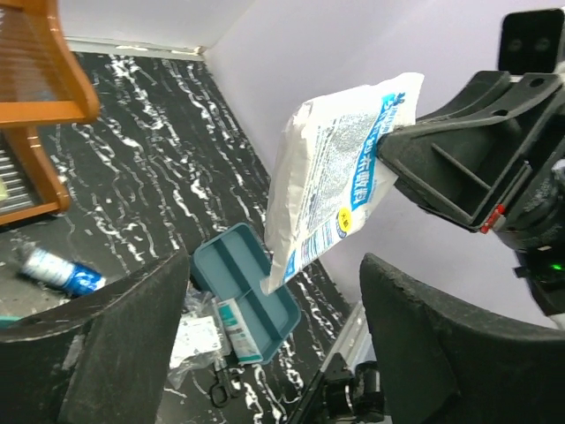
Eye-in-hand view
teleop check: sideways distance from claw to the white gauze packet in cm? right: 2.6 cm
Along the approach direction, how far is the white gauze packet past the fingertips in cm? 3.2 cm
